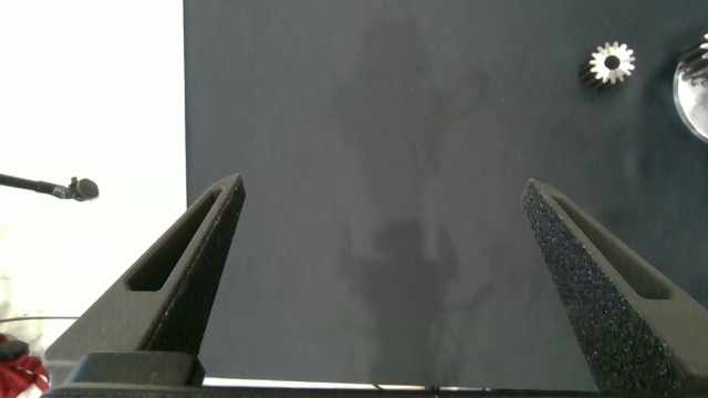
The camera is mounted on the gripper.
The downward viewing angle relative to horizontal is 82 deg.
